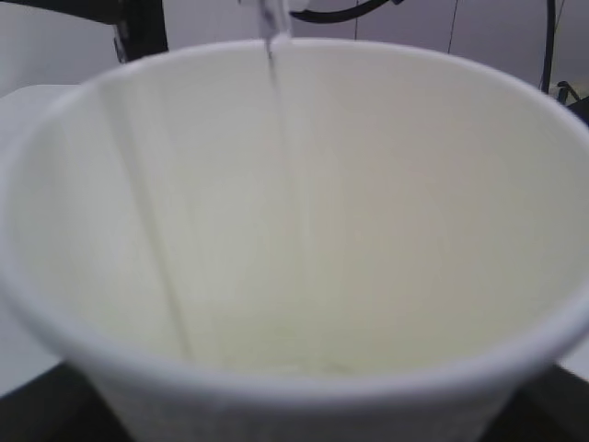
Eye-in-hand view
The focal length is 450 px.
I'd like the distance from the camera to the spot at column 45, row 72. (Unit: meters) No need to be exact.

about 0.62 meters

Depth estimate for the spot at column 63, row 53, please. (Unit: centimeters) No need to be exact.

about 62 centimeters

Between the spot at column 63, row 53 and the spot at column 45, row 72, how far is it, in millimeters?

about 34 millimeters

